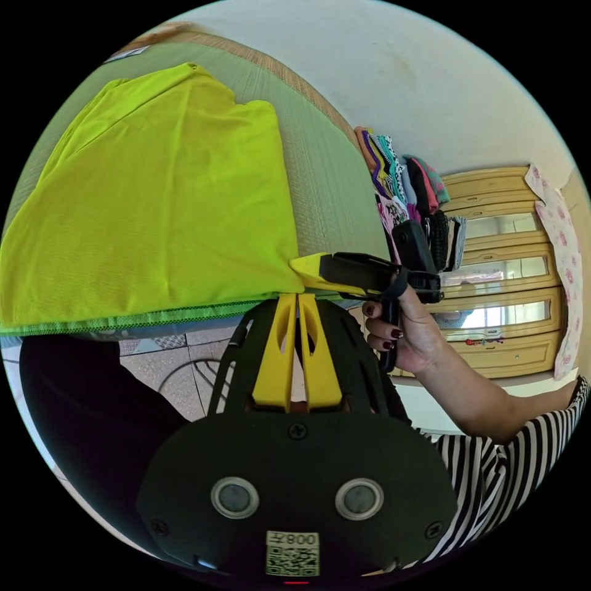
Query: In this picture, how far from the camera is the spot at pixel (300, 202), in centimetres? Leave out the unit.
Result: 33.5
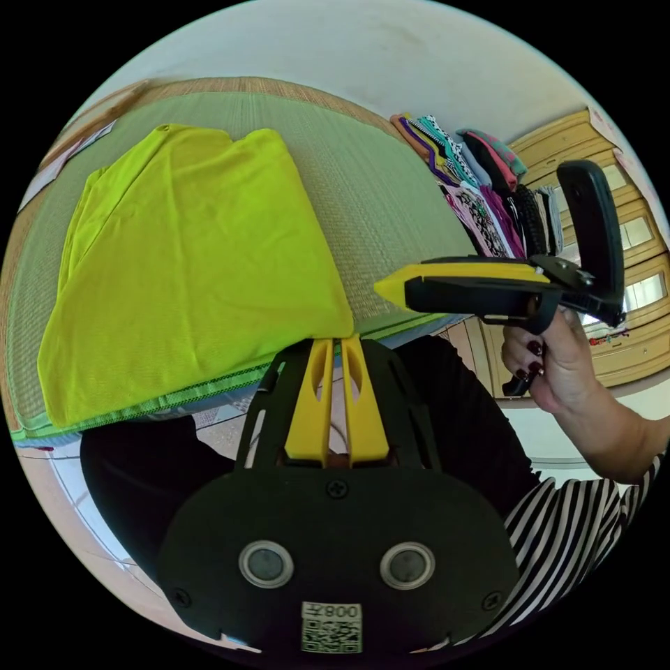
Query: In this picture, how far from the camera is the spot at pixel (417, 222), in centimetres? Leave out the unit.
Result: 45.0
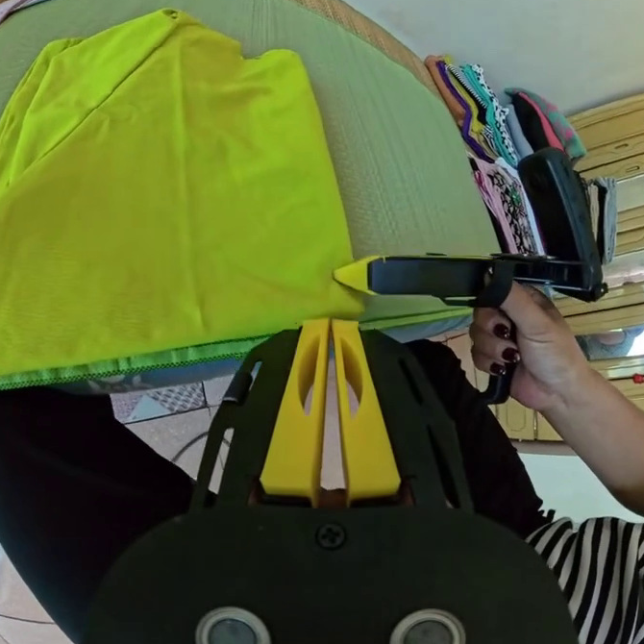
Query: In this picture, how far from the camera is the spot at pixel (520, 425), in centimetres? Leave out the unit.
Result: 171.6
